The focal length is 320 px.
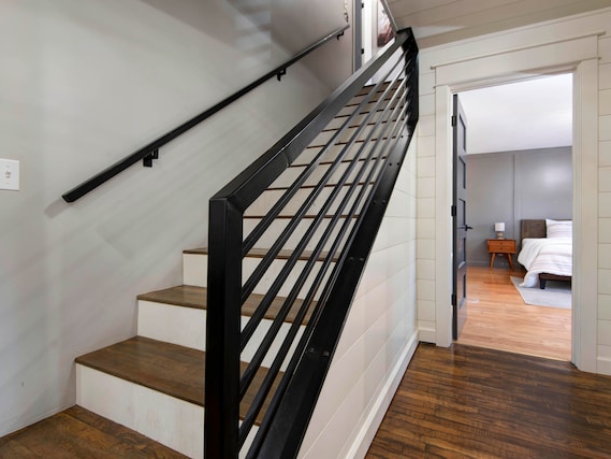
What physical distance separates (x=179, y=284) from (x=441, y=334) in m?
2.03

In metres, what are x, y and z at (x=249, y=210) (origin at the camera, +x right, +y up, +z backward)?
(-0.40, 0.14, -2.34)

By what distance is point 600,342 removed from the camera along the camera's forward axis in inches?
82.6

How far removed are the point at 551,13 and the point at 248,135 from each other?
7.41ft

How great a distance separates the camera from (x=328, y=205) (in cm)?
109

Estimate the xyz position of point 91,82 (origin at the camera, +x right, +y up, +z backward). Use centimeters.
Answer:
(-98, 68, -149)

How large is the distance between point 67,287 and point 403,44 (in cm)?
250

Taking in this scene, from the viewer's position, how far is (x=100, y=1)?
1.53 m

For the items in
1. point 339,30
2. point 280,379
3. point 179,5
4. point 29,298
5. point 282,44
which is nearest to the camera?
point 280,379

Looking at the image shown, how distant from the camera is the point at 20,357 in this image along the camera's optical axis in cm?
126

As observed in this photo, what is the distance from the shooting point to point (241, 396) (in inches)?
26.2

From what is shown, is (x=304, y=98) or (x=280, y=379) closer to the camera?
(x=280, y=379)

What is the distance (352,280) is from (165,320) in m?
0.96

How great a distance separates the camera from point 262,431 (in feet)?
2.89

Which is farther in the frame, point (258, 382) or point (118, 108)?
point (118, 108)

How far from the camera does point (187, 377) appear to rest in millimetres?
1233

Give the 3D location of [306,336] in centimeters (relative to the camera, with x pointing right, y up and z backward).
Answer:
(0, -37, -111)

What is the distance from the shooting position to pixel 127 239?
5.40 ft

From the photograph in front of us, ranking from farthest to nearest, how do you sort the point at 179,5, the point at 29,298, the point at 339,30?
the point at 339,30, the point at 179,5, the point at 29,298

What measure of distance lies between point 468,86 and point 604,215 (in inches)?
51.9

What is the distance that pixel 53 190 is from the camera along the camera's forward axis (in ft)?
4.48

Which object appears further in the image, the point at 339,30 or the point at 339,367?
the point at 339,30

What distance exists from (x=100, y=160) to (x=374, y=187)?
53.5 inches
